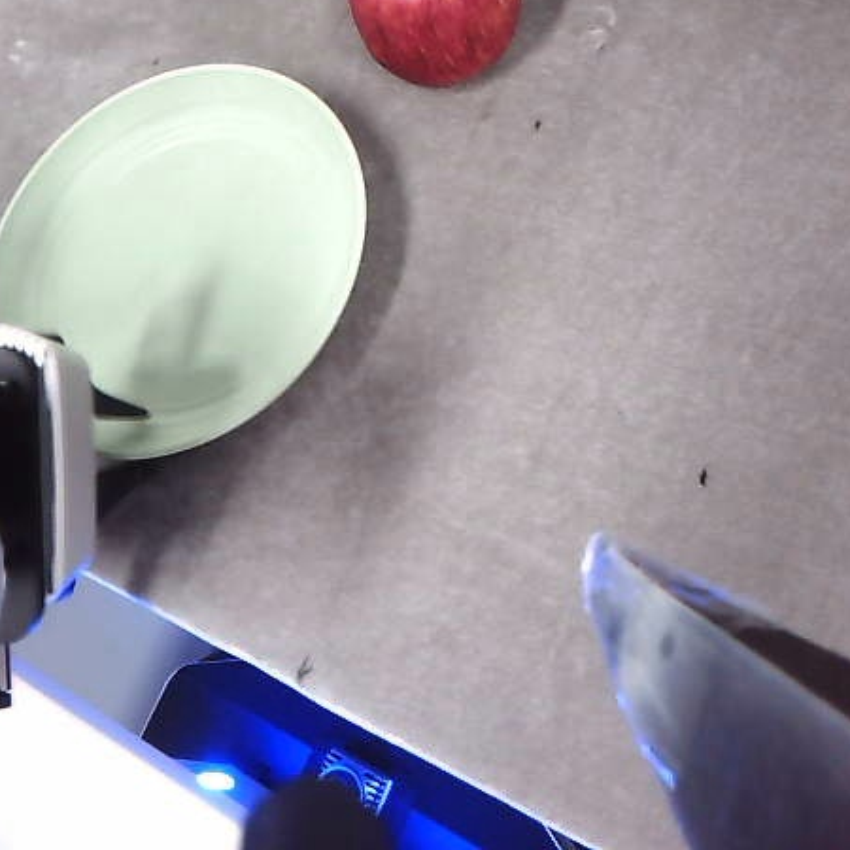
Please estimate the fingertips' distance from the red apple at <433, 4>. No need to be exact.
roughly 28 centimeters

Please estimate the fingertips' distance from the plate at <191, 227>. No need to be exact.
roughly 31 centimeters

